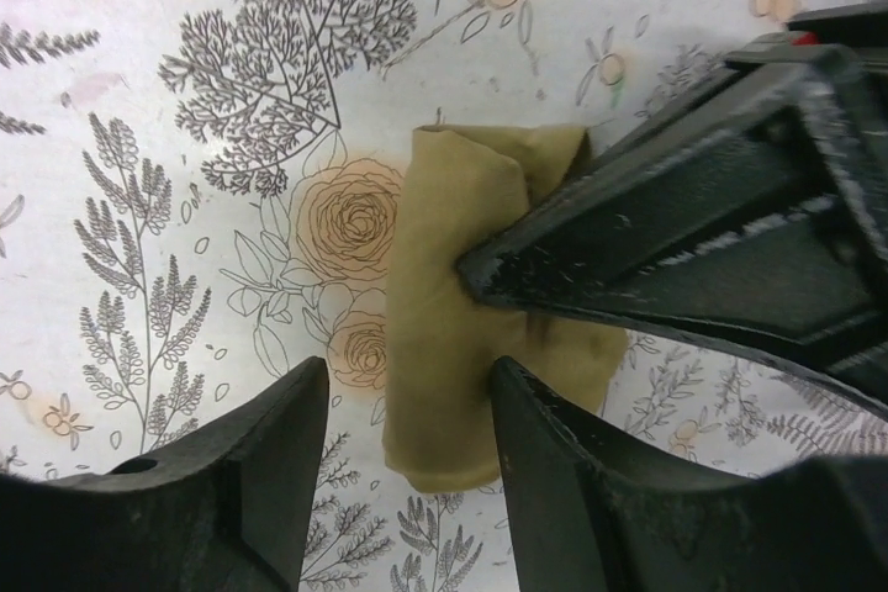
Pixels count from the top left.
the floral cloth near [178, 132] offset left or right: Left: 6cm
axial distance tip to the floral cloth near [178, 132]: 5cm
